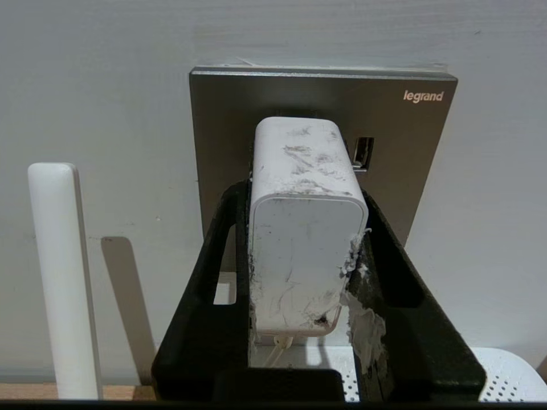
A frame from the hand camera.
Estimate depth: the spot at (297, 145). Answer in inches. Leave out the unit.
4
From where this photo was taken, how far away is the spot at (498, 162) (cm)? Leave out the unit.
15
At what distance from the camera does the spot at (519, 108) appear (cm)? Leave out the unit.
14
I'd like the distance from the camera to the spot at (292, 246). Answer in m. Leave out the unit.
0.09
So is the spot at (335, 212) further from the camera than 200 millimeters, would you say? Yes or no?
No.
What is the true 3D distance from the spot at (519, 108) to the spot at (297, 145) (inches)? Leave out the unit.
4
